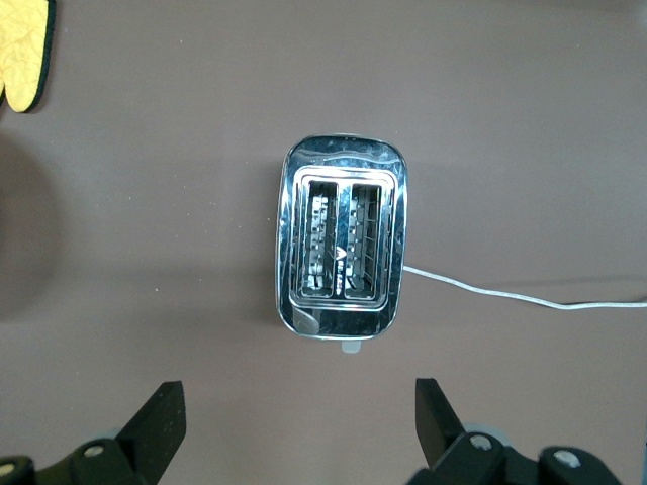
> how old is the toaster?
Can't tell its age from the photo.
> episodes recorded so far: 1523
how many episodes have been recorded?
1523 episodes
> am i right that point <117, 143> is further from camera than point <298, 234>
Yes
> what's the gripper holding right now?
nothing, it's empty
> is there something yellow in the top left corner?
yes, with a dark edge
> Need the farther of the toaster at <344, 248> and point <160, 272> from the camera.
Point <160, 272>
